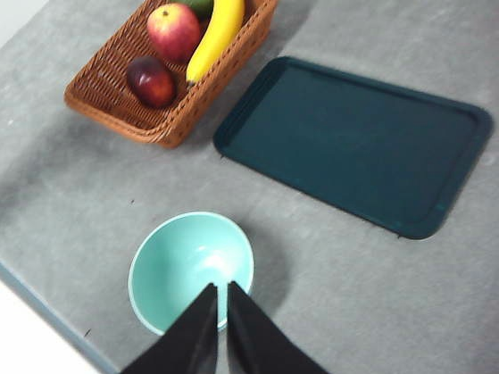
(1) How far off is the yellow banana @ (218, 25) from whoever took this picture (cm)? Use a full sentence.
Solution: The yellow banana @ (218, 25) is at a depth of 51.4 centimeters.
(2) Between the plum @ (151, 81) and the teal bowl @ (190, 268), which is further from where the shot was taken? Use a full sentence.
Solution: Ranking the teal bowl @ (190, 268) and the plum @ (151, 81) by depth, the farther comes out as the plum.
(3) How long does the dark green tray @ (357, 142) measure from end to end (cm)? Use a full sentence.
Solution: The overall length of the dark green tray @ (357, 142) works out to 26.5 centimeters.
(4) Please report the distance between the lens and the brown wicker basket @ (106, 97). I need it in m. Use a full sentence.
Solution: The z-distance from the camera to the brown wicker basket @ (106, 97) is 0.564 meters.
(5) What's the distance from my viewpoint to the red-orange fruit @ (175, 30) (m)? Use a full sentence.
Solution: The depth of the red-orange fruit @ (175, 30) is 0.516 meters.
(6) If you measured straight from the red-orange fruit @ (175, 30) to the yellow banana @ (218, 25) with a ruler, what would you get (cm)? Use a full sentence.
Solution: From the red-orange fruit @ (175, 30) to the yellow banana @ (218, 25) it is 5.5 centimeters.
